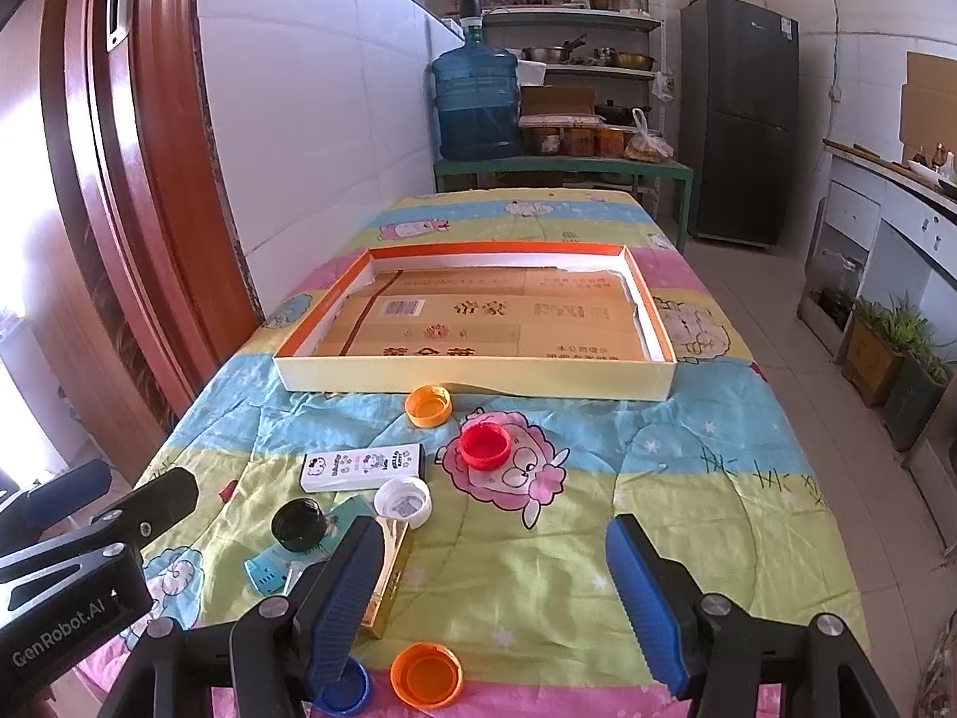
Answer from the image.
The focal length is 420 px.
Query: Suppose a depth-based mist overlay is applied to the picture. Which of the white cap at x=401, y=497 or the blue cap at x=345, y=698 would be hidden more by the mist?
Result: the white cap
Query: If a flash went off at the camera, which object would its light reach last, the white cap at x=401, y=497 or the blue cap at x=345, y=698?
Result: the white cap
